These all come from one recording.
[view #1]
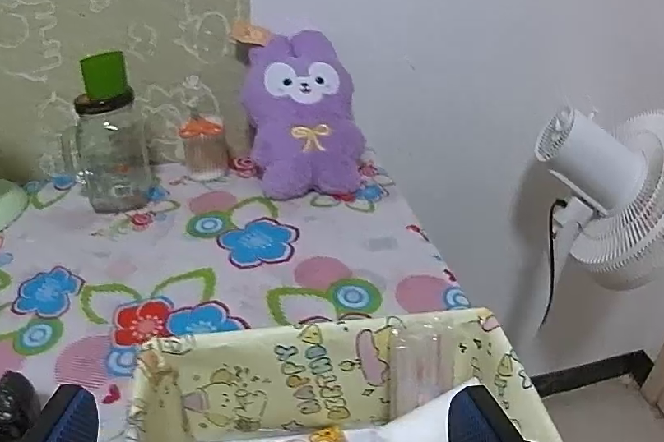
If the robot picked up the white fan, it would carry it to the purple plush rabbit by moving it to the left in the frame.
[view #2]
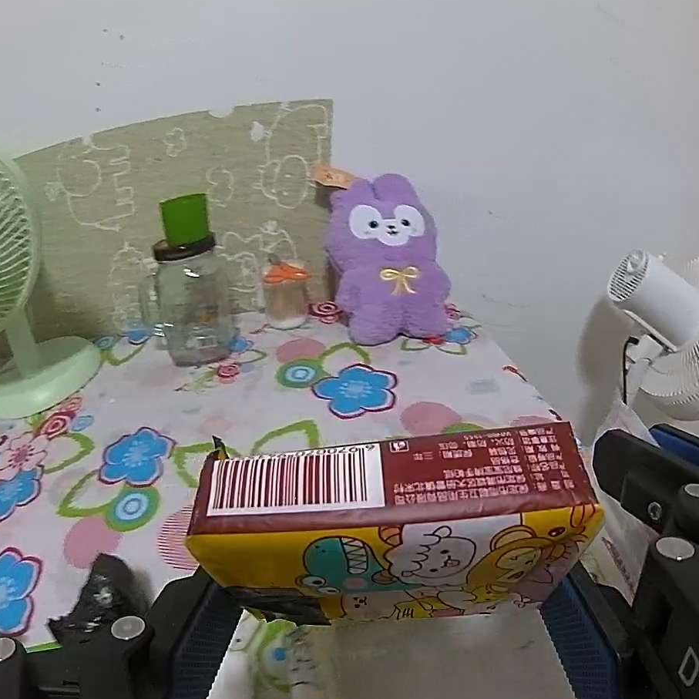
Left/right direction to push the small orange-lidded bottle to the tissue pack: right.
